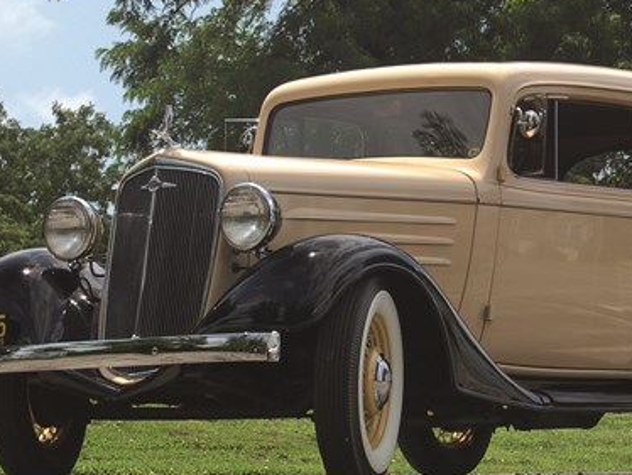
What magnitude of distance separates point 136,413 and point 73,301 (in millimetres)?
639

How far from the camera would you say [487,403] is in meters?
8.27

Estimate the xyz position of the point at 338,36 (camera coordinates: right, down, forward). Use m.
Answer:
(0.39, -3.42, 27.34)

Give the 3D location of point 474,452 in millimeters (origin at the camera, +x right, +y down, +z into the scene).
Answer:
(1052, 1428, 10757)

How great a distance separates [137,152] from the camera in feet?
101

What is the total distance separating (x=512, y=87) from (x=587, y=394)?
5.68ft

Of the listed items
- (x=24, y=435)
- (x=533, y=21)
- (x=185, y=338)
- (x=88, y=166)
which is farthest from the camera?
(x=88, y=166)

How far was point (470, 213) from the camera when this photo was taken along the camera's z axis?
846 cm

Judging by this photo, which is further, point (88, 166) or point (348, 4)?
point (88, 166)

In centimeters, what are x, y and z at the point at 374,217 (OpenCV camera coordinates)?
(29, -10, 808)

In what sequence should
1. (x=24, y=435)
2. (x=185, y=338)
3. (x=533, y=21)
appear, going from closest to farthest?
(x=185, y=338) → (x=24, y=435) → (x=533, y=21)

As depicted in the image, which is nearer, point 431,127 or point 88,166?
point 431,127

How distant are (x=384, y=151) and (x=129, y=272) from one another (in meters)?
1.99

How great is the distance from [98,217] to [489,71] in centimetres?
231

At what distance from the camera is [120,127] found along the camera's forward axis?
30780 mm

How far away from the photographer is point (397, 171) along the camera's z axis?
8291 mm

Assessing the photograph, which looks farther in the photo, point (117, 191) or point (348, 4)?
point (348, 4)

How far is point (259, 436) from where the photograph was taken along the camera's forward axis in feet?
48.2

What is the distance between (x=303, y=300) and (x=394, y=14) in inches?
845

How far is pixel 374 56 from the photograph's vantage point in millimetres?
28079

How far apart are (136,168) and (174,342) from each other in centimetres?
119

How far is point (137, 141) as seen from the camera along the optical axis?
1193 inches

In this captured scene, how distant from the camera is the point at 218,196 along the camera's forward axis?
7459 millimetres
